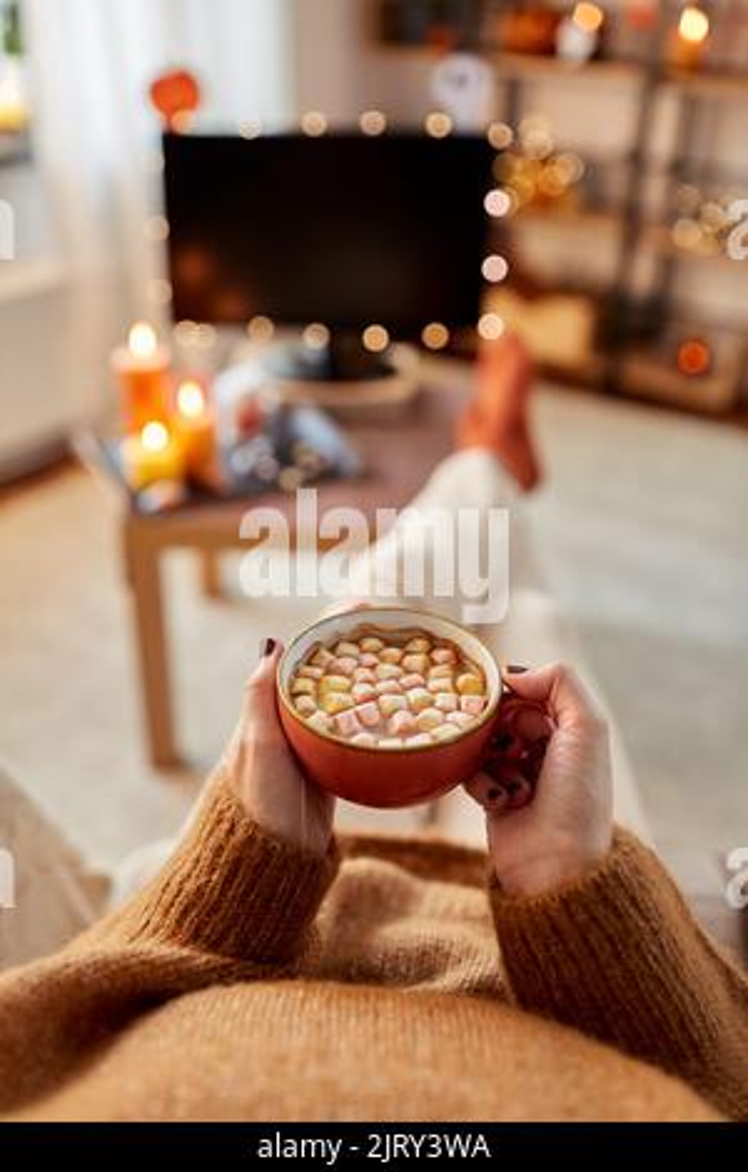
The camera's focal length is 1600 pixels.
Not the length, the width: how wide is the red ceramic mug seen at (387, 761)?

4.5 inches.

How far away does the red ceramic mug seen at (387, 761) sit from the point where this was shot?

32.0 inches.

